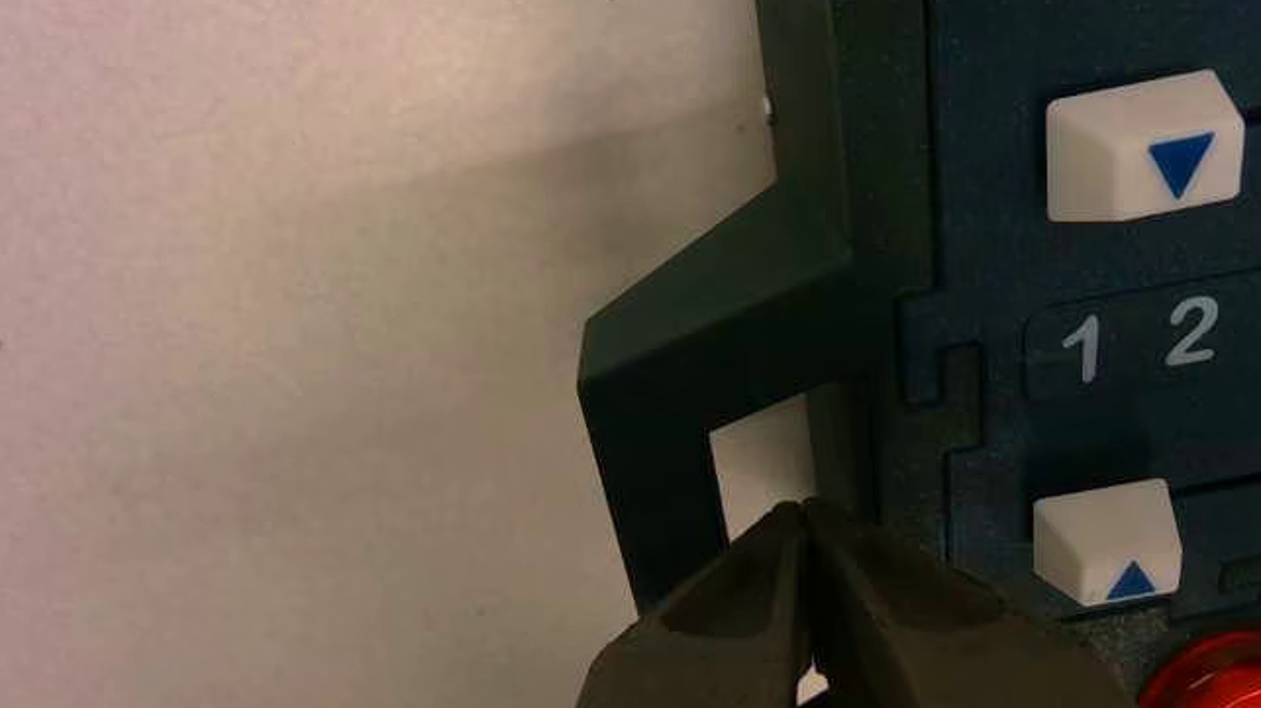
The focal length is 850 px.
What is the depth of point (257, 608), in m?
0.22
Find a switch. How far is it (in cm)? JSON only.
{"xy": [1148, 136], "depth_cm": 9.3}
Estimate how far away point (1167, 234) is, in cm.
11.1
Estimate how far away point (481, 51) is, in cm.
15.9
